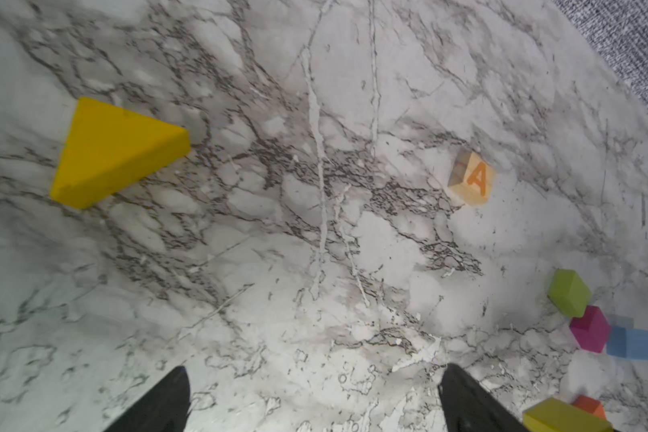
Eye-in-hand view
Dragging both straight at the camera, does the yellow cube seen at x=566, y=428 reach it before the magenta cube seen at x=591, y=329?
yes

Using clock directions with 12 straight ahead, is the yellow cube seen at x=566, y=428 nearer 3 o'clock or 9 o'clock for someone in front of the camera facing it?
9 o'clock

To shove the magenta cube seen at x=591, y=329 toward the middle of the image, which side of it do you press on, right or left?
right

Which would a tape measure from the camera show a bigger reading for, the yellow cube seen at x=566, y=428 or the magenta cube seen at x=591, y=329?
the magenta cube

